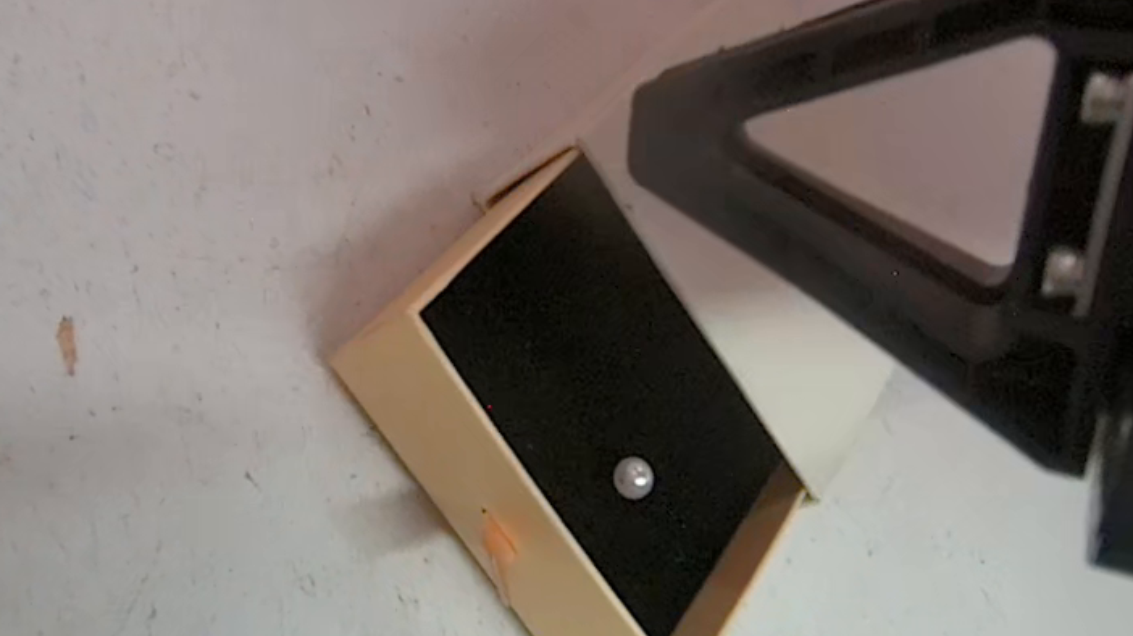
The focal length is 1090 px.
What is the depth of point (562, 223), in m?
0.220
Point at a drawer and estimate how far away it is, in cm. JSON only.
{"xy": [565, 585], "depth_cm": 20.6}
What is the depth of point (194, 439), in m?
0.197
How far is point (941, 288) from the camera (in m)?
0.159
